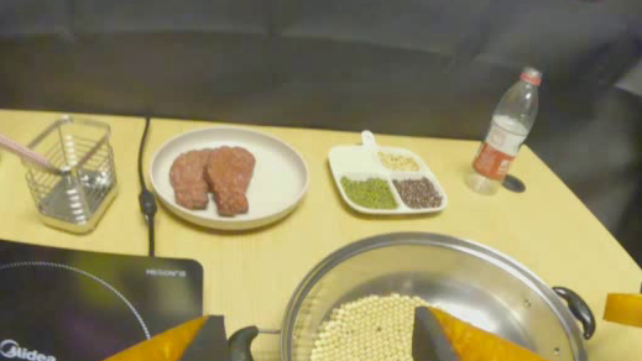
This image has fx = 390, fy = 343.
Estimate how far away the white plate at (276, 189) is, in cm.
54.0
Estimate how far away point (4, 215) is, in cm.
38.2
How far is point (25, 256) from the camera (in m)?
0.29
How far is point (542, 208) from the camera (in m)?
0.59
